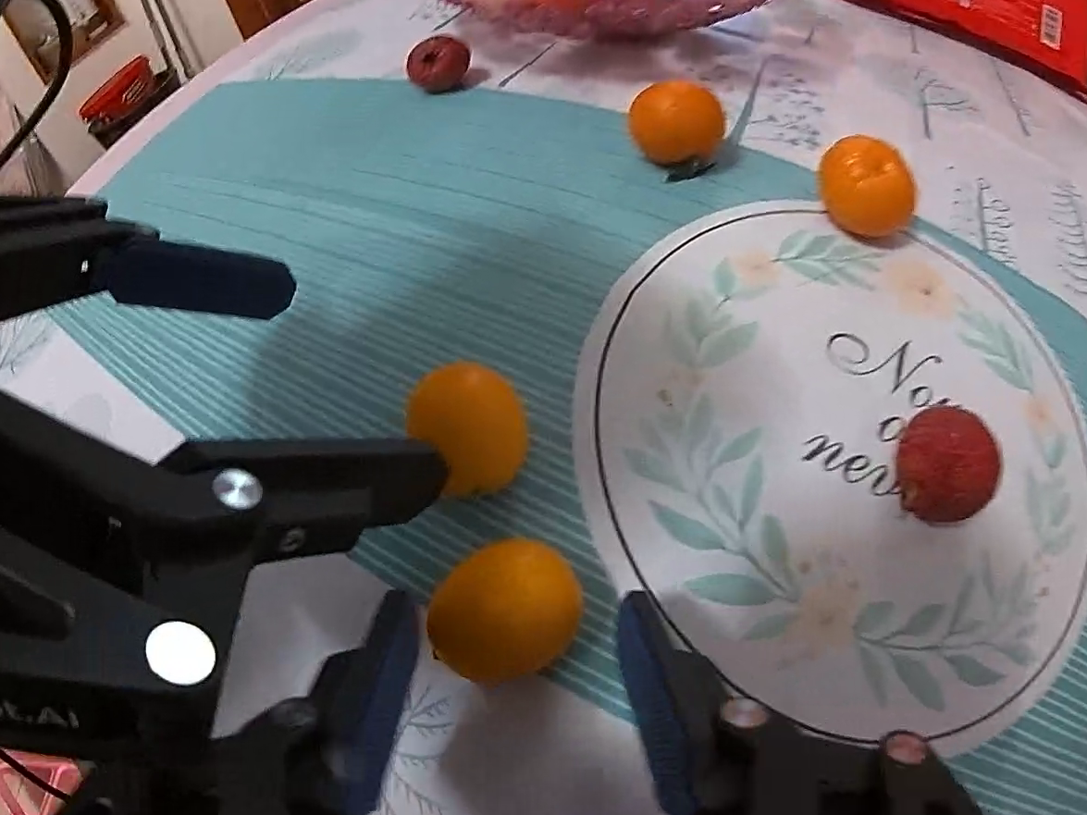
the white plate near <753, 374> ↔ the tangerine near <676, 118> distance (mm): 106
the orange near <506, 611> breadth (mm): 36
more remote of the orange near <506, 611> and the white plate: white plate
viewer distance to the tangerine near <676, 118> (mm): 183
